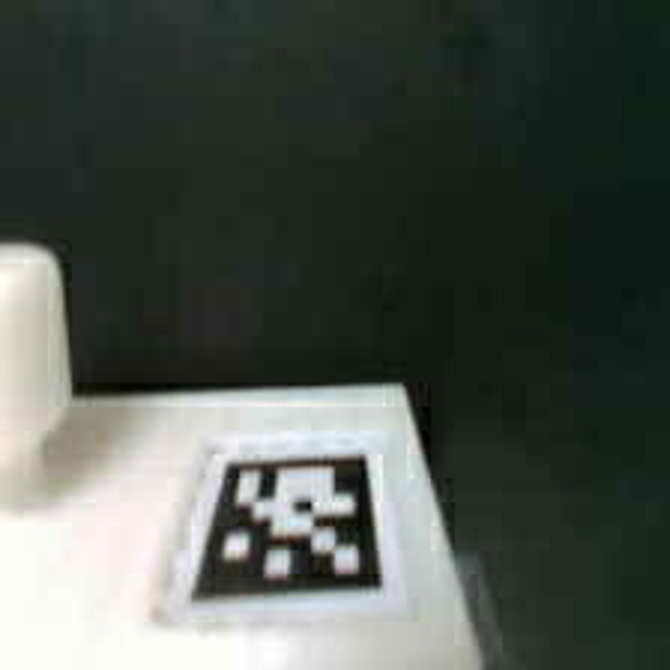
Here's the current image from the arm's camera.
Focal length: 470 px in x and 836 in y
Estimate how far from the lens pixel x=459, y=177 is.
A) 0.7 inches
B) 1.5 inches
C) 7.2 inches
D) 3.3 inches
D) 3.3 inches
How far from the camera would you say pixel x=408, y=118 is?
A) 1.9 inches
B) 5.6 inches
C) 3.3 inches
C) 3.3 inches
Distance of pixel x=366, y=405 from the lens?
A) 1.6 inches
B) 7.0 inches
C) 15.0 inches
D) 3.3 inches
D) 3.3 inches
Pixel x=456, y=168 — depth?
A) 1.9 inches
B) 3.3 inches
B) 3.3 inches
What distance is pixel x=381, y=309 from the camera at?
A) 3.4 inches
B) 5.5 inches
A) 3.4 inches
How far is pixel x=486, y=213 from where the picture was taken?
A) 3.4 inches
B) 2.3 inches
C) 1.1 inches
D) 1.6 inches
A) 3.4 inches
Depth reading at pixel x=501, y=596?
A) 3.8 inches
B) 1.8 inches
C) 8.3 inches
A) 3.8 inches
